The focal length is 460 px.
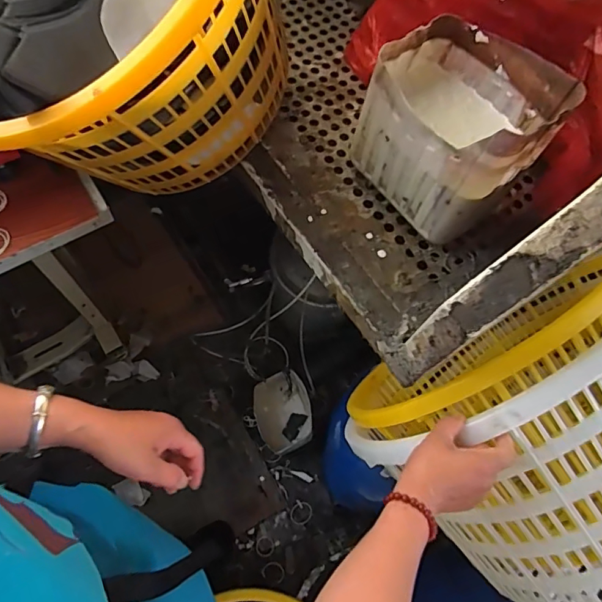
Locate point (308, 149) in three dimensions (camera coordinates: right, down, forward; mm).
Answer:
(10, -222, 676)

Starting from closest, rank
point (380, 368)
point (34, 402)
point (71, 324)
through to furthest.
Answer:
point (34, 402) < point (380, 368) < point (71, 324)

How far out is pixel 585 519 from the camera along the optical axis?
0.546 metres

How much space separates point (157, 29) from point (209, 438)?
106.2 centimetres

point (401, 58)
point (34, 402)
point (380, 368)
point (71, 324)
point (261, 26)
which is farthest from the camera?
point (71, 324)

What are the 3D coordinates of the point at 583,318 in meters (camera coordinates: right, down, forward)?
(0.309, 0.019, 0.528)

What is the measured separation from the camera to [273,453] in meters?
1.252

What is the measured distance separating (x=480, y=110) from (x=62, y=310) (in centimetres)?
125.5

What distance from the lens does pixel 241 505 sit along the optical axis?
1.201 metres

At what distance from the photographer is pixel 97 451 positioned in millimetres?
391

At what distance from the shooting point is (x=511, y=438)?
509 millimetres

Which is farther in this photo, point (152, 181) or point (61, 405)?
point (152, 181)

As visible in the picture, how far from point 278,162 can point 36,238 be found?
0.382 m

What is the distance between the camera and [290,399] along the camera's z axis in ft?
4.179

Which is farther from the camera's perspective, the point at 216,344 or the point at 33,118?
the point at 216,344

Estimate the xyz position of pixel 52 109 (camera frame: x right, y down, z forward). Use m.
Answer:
(-0.210, -0.162, 0.375)

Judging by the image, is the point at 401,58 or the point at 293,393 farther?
the point at 293,393

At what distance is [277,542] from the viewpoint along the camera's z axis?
3.848 ft

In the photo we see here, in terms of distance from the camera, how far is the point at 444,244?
0.627 meters

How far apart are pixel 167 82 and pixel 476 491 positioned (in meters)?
0.497

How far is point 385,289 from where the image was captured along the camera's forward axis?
59.4cm

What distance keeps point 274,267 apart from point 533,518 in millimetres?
750

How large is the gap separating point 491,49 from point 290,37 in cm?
37.0
